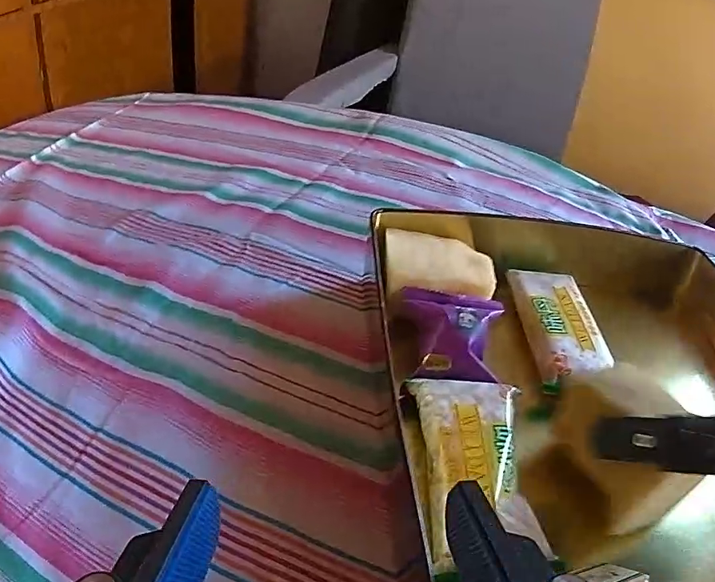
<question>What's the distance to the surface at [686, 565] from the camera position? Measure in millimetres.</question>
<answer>181 millimetres</answer>
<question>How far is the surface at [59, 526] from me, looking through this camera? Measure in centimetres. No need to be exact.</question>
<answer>17 centimetres</answer>
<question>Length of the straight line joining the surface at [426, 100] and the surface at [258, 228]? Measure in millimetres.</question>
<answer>742 millimetres</answer>
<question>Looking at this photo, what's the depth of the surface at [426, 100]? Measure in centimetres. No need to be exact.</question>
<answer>97 centimetres</answer>
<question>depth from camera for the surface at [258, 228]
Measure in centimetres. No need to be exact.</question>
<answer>36 centimetres</answer>
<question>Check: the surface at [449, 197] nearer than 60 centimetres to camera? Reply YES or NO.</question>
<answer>YES</answer>
